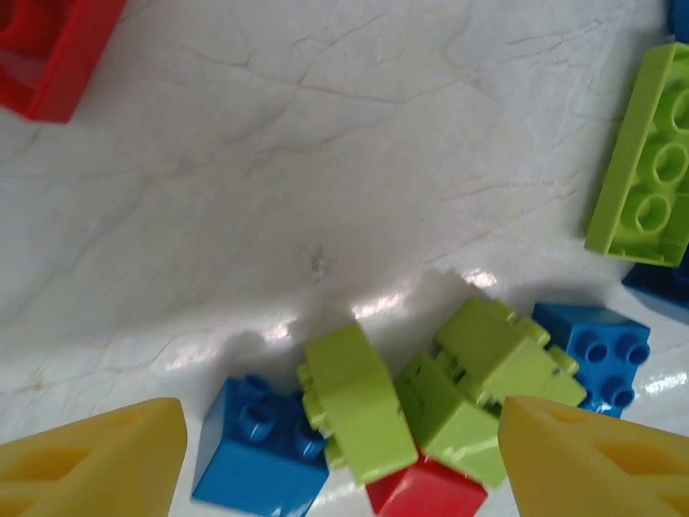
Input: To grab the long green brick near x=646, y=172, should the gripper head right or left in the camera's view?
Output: Right
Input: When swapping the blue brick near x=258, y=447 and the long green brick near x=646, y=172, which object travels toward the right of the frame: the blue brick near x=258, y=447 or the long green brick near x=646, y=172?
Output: The blue brick
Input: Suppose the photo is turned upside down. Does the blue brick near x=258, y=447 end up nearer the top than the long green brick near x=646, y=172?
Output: Yes
